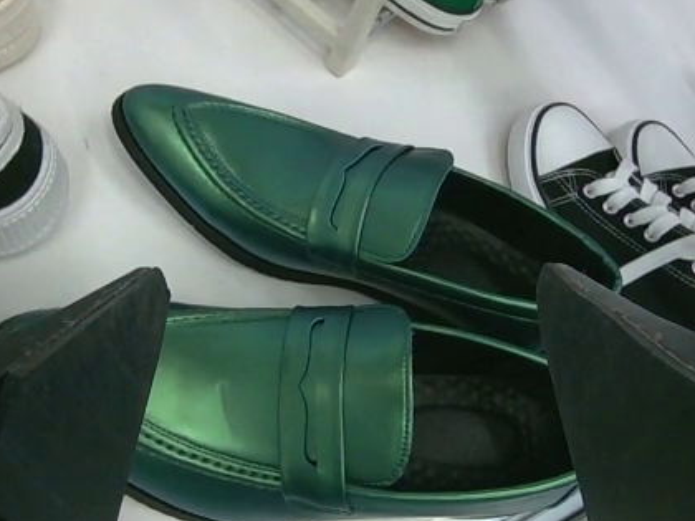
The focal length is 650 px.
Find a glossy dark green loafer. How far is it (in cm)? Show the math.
Location: (306, 202)
Endpoints: (125, 147), (617, 286)
Size in pixels = √((617 - 125)² + (286 - 147)²) = 511 px
Real size ≈ 27.7 cm
Depth = focal length · real size / size in pixels = 650 · 27.7 / 511 = 35.2 cm
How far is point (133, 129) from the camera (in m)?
0.36
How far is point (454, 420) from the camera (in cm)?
34.5
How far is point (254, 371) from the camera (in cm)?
29.8
